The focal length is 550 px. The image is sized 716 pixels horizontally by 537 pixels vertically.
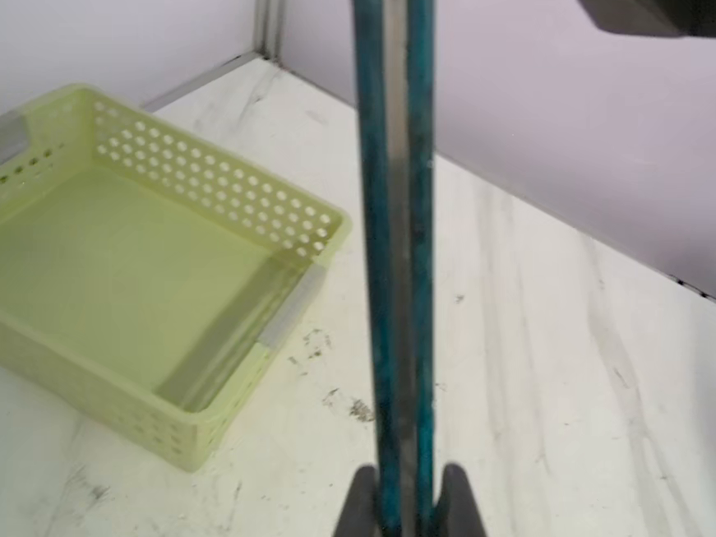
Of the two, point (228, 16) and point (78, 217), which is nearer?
point (78, 217)

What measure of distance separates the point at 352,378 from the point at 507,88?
1.298ft

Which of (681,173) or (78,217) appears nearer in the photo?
(78,217)

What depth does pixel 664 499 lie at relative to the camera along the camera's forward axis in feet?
1.516

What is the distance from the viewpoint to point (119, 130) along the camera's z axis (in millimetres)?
540

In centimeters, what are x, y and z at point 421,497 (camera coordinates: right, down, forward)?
(0.9, 2.9, 8.2)

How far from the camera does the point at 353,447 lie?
1.471ft

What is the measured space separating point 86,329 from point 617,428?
45.0cm

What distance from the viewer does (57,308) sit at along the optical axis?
0.474 meters

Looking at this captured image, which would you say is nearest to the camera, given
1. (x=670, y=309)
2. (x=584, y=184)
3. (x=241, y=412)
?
(x=241, y=412)

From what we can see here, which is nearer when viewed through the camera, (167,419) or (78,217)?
(167,419)

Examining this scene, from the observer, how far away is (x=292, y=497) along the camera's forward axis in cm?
41.9

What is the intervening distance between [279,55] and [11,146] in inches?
16.68

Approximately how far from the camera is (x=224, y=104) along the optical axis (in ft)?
2.265

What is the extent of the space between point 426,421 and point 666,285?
65.2 centimetres

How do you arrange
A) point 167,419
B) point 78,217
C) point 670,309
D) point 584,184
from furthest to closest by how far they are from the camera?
1. point 584,184
2. point 670,309
3. point 78,217
4. point 167,419

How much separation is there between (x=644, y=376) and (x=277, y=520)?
1.186ft

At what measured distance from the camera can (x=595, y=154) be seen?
0.661 m

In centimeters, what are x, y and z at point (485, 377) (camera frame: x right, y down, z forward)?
(11.6, 8.9, 50.8)

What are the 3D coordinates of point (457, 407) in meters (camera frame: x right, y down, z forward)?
(0.086, 0.107, 0.484)

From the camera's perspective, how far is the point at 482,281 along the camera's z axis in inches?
22.84

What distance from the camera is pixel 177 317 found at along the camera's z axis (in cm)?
48.9

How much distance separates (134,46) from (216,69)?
5.42 inches
